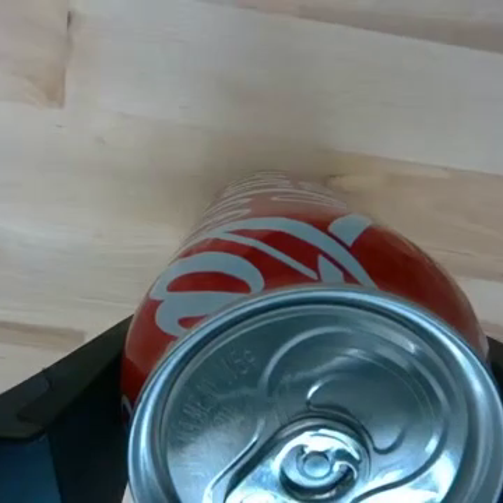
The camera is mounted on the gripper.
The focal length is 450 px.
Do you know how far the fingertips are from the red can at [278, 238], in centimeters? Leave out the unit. 4.1
